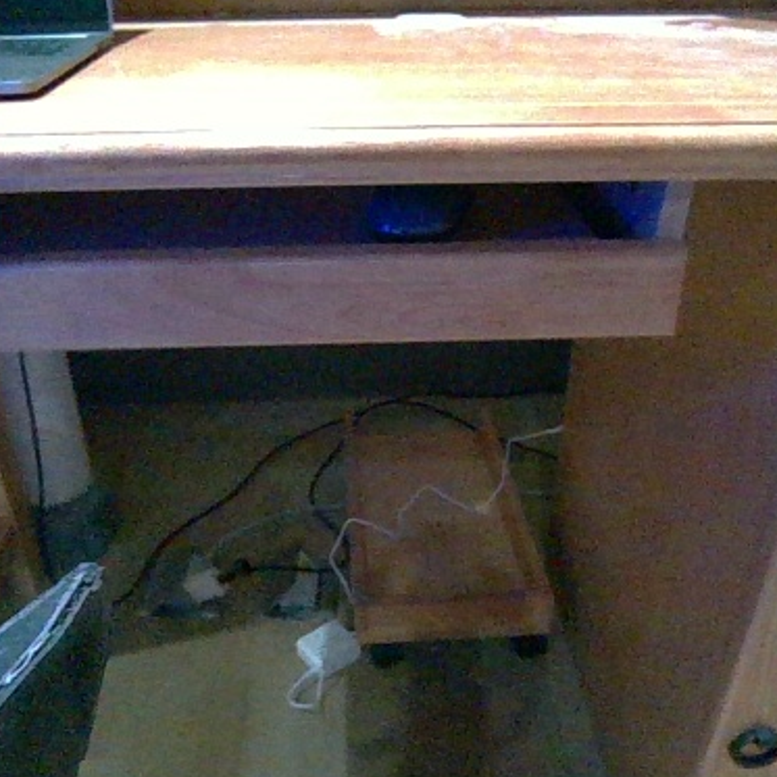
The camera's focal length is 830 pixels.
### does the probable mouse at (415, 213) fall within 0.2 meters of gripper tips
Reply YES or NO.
NO.

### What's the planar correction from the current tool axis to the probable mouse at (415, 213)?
Right 0.011 meters and down 0.049 meters.

